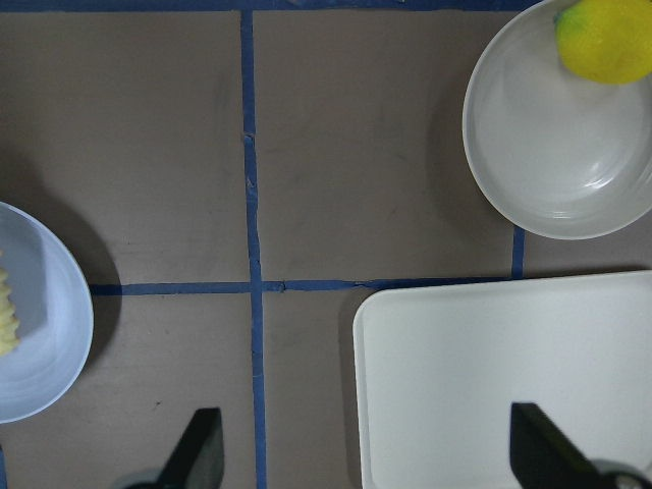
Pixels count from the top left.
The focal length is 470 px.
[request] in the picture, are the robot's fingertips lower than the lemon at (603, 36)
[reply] yes
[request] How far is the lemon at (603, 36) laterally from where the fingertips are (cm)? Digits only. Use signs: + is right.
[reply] 19.1
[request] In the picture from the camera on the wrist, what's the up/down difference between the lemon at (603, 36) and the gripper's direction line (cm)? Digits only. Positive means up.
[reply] 19.0
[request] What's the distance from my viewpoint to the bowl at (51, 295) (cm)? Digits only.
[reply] 41.7
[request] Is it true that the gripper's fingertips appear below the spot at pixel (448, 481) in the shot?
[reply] no
